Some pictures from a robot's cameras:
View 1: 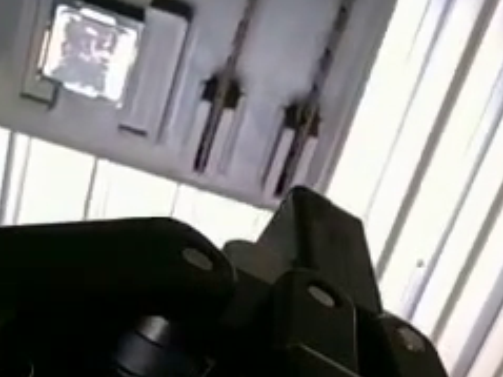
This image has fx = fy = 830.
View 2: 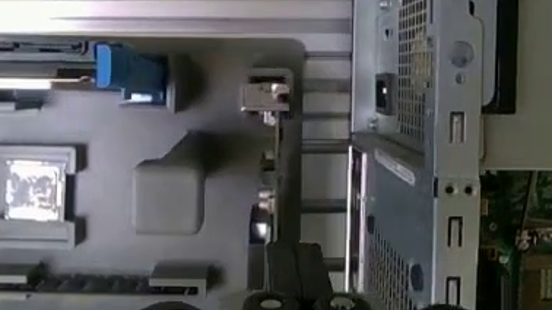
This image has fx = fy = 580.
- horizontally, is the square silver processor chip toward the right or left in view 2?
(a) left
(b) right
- (a)
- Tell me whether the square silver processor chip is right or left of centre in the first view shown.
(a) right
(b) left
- (b)
